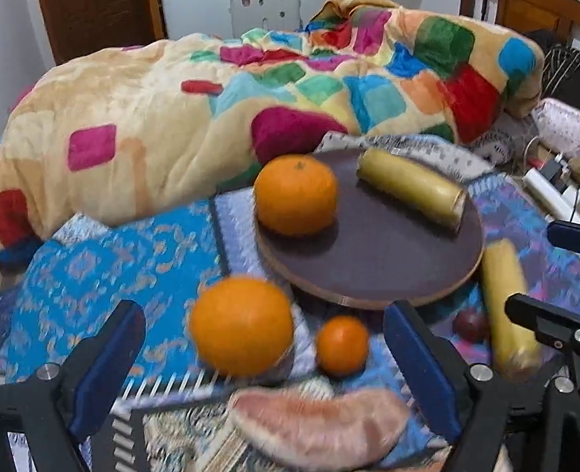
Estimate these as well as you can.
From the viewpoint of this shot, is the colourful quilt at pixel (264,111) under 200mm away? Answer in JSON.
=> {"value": false}
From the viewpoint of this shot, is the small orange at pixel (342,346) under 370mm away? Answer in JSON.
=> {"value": true}
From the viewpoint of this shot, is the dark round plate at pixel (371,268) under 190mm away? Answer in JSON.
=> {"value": false}
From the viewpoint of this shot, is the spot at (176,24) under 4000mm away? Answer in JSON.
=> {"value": true}
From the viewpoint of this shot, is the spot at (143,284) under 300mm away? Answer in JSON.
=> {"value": true}
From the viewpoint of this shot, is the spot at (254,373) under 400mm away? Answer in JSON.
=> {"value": true}
